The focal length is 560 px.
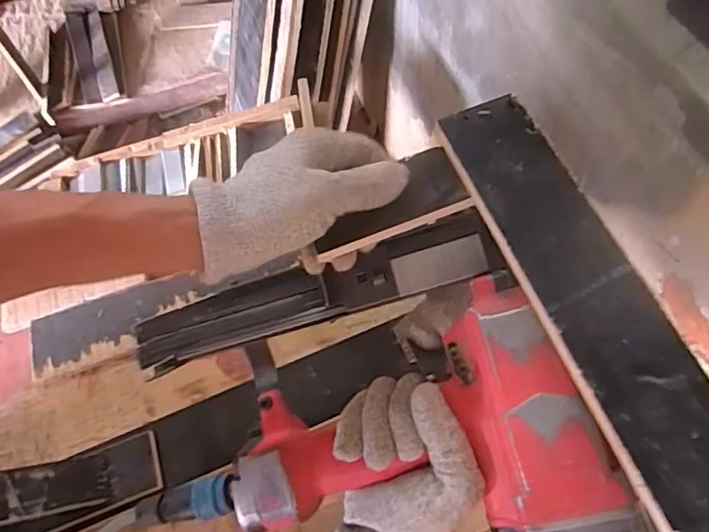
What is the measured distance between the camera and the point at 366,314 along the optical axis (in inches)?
29.20

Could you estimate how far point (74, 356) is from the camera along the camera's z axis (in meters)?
0.747

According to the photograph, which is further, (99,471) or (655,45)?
(99,471)

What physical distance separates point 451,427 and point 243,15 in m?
1.003

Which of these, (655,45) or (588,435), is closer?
(588,435)

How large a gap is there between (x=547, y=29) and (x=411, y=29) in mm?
451

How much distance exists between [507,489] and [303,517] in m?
0.139

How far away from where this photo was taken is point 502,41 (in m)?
0.725

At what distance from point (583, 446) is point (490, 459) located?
0.187 feet

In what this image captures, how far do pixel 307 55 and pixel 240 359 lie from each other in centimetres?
62.9

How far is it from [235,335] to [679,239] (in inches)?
16.88

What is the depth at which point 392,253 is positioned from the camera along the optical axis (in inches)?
15.79

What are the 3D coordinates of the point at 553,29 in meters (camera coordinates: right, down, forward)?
(0.232, -0.275, 0.619)

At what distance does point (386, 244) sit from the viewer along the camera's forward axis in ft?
1.319

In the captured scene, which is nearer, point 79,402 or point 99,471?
point 99,471

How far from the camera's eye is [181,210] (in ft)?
1.036

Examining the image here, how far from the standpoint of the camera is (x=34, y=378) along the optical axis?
0.755 meters

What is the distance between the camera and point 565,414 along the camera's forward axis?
0.338 metres

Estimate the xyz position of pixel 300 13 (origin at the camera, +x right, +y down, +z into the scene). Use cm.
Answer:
(-9.8, -46.2, 98.5)

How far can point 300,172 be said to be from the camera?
32.3 centimetres

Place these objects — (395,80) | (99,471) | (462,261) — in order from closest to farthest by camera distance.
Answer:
(462,261)
(99,471)
(395,80)

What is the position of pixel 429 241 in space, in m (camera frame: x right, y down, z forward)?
(0.054, -0.018, 0.395)

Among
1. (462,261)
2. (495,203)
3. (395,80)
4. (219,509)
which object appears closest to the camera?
(495,203)
